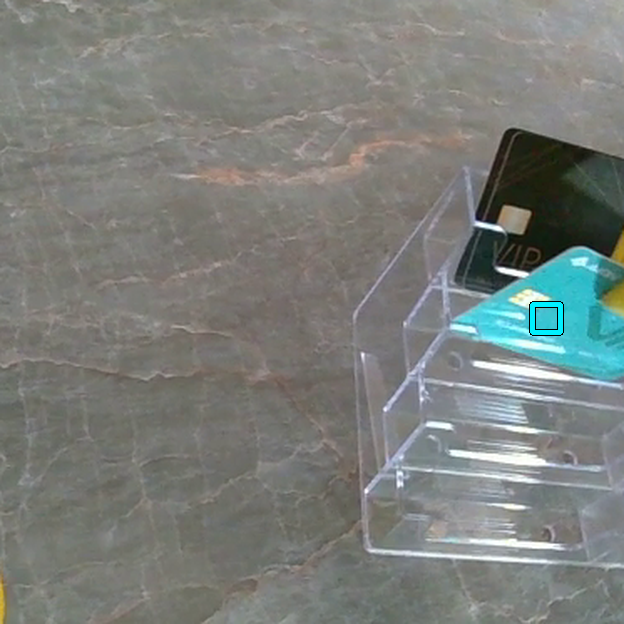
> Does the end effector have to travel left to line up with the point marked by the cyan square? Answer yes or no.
No
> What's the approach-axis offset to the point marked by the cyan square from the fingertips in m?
0.120 m
